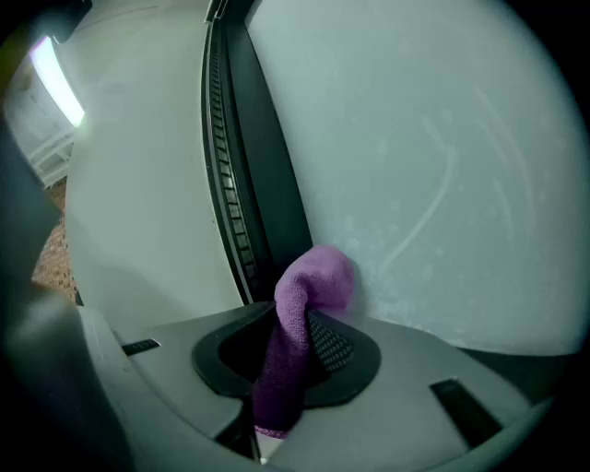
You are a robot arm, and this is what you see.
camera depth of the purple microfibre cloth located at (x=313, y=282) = 4.4 inches
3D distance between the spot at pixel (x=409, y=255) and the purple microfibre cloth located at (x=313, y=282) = 2.9 inches
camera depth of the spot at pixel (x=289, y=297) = 4.0 inches
